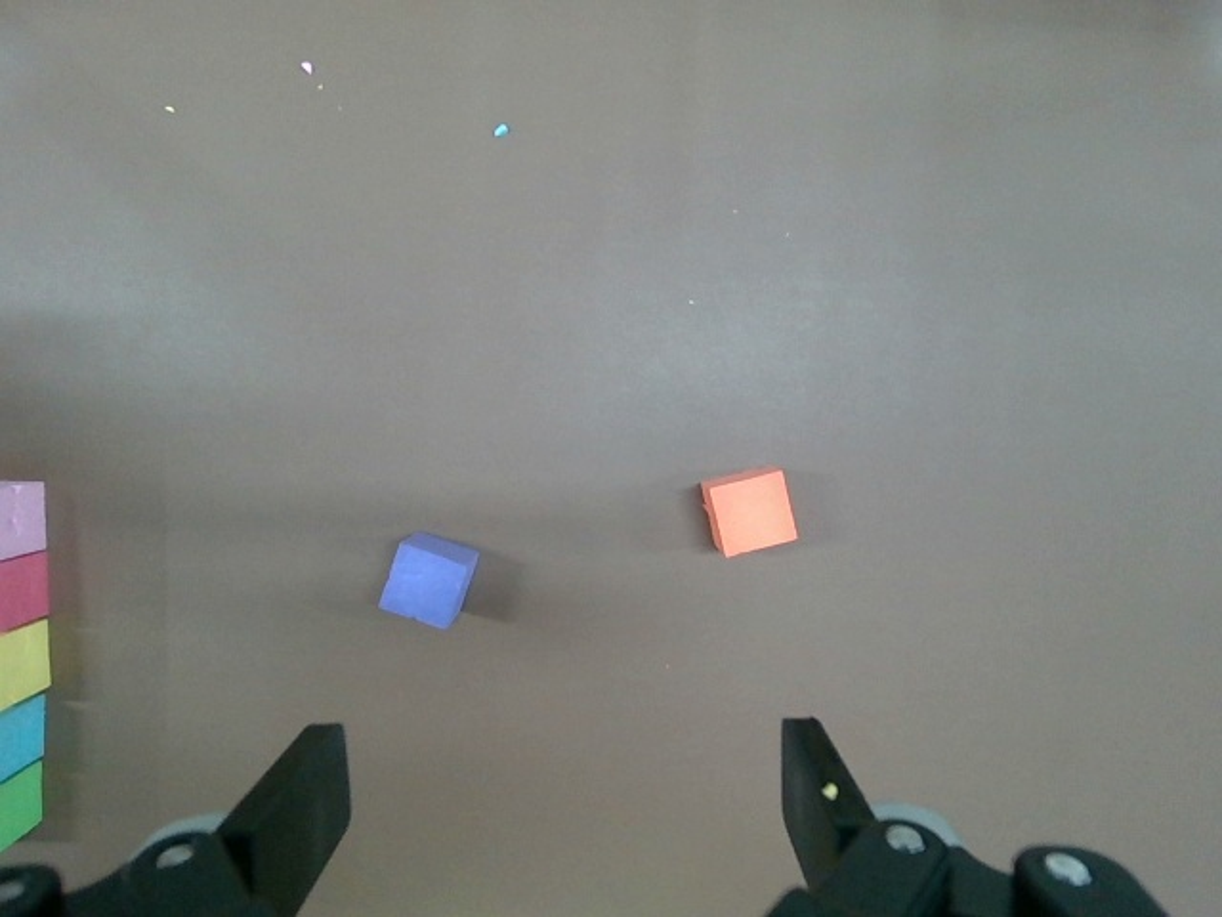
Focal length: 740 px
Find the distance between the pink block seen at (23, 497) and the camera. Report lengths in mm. 640 millimeters.
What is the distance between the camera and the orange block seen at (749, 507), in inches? 23.8 inches.
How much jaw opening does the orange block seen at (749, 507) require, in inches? 2.6 inches.
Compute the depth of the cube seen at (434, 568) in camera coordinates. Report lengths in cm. 61.0 centimeters.
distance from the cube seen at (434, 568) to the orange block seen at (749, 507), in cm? 26.4 centimeters.
